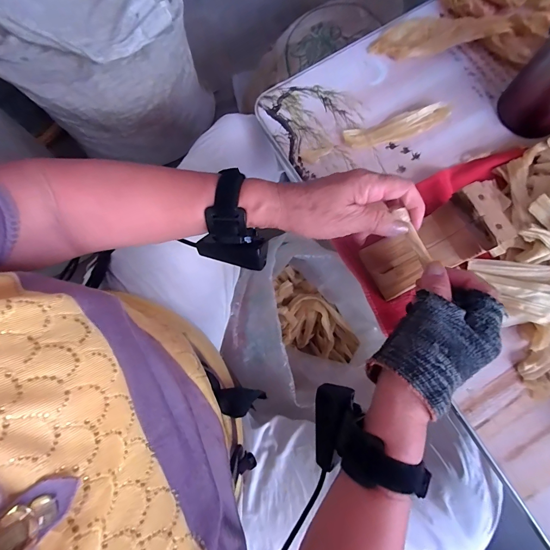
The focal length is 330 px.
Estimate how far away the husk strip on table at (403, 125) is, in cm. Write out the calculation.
Edges: (344, 144), (450, 111)
Real size ≈ 13.5 cm
Apparent size = √((450 − 344)² + (144 − 111)²) = 111 px
Depth = focal length × real size ÷ apparent size = 330 × 13.5 ÷ 111 = 40.1 cm
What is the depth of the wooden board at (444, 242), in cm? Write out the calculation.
Edges: (368, 273), (510, 202)
Real size ≈ 15.1 cm
Apparent size = √((510 − 368)² + (273 − 202)²) = 159 px
Depth = focal length × real size ÷ apparent size = 330 × 15.1 ÷ 159 = 31.3 cm
